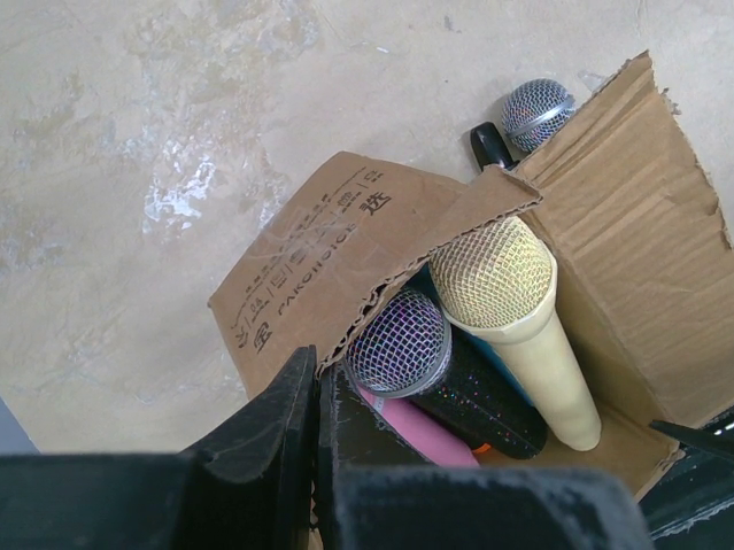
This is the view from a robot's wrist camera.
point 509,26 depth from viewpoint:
381 mm
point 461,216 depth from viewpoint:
146 mm
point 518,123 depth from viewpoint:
349 mm
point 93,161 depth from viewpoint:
381 mm
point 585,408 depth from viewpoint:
293 mm
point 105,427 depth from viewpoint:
417 mm
